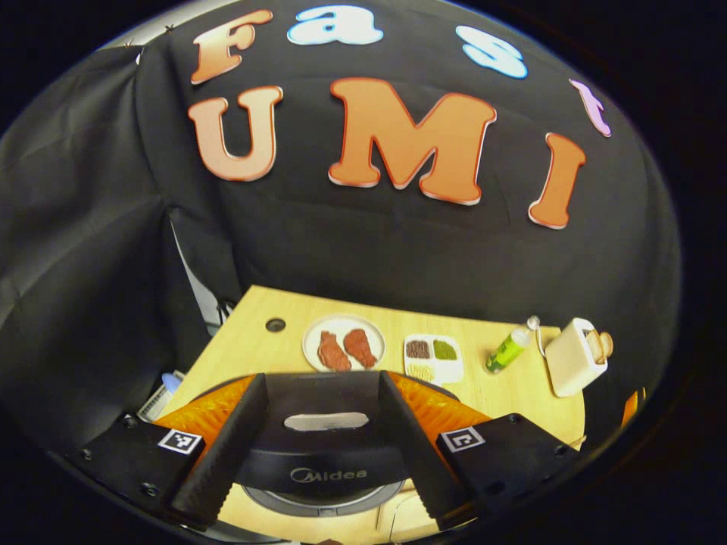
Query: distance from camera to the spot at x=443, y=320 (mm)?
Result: Close to 679 mm.
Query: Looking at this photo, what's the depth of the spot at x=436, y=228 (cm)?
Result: 54.3 cm from the camera.
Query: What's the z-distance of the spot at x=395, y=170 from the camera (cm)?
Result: It's about 46.8 cm away.
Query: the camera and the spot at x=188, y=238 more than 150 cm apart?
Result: No
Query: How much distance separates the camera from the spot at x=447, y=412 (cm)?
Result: It's 9.8 cm away.
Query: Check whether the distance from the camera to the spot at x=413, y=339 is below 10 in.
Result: No
